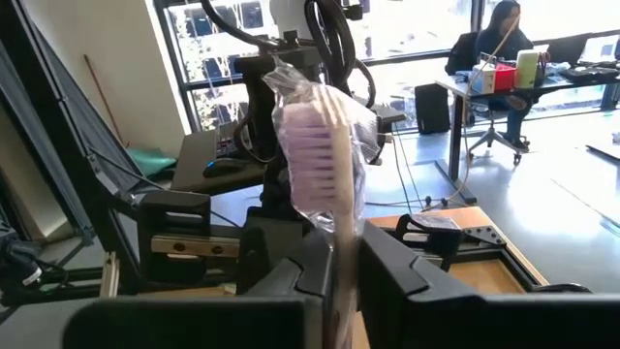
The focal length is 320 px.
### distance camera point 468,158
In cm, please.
282.9 cm

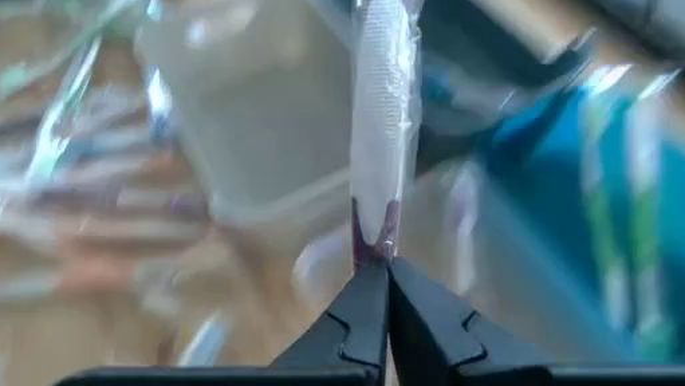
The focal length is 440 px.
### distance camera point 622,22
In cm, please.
40.7 cm

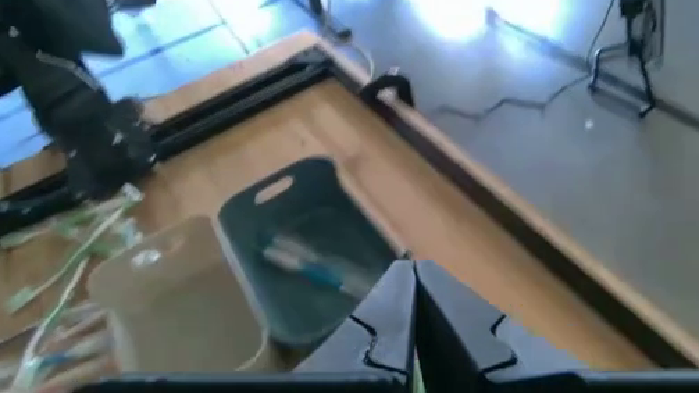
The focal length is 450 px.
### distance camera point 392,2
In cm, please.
263.9 cm

